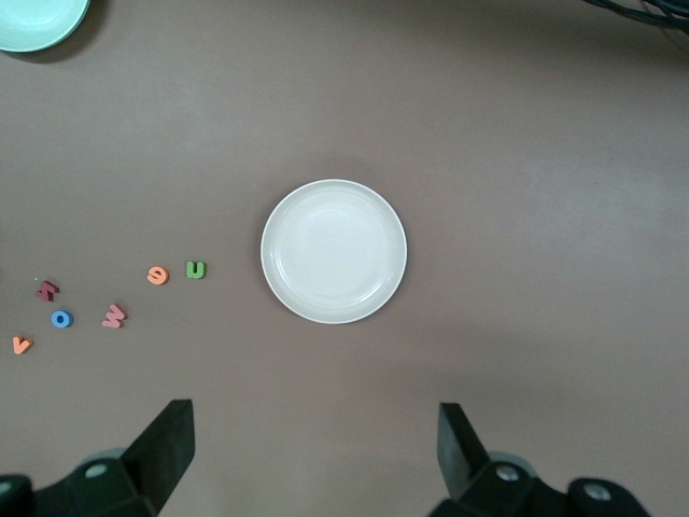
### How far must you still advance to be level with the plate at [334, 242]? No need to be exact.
43 cm

